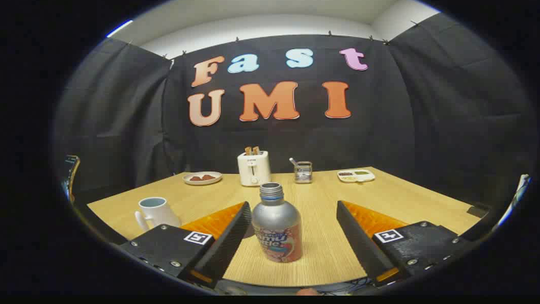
The camera's distance to the metal utensil holder at 303,172 comes out to 0.68 m.
In camera coordinates, the divided tray at 355,175 has a depth of 0.63 m.
The camera depth at the upright silver bottle at 276,225 is 0.19 m.
